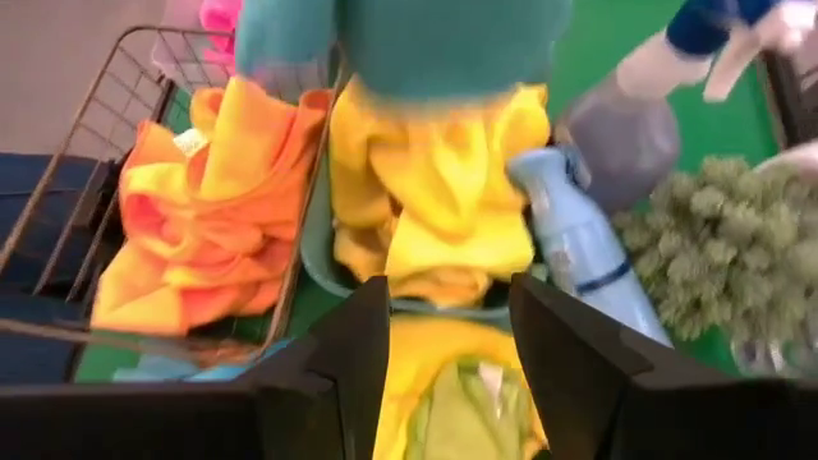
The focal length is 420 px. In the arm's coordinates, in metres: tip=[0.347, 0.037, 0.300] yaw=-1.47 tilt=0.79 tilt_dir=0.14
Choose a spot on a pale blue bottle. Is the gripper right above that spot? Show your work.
Pale blue bottle: at (575, 243)
Going straight down, the gripper lands at: (430, 383)
Error right in the image: about 0.116 m
Error up in the image: about 0.099 m
Image right, in the arm's axes = (cos(yaw), sin(yaw)) = (cos(-1.47), sin(-1.47)) = (0.101, -0.995)
Image up, in the arm's axes = (-sin(yaw), cos(yaw)) = (0.995, 0.101)
Move = error right * image right + error up * image up = 0.116 * (0.101, -0.995) + 0.099 * (0.995, 0.101) = (0.110, -0.105) m
Target = tip + move = (0.347, 0.037) + (0.110, -0.105) = (0.457, -0.068) m
Length of the move = sqrt(0.110^2 + (-0.105)^2) = 0.152 m
Lined up (within 0.02 m)? 0.152 >= 0.02, so no
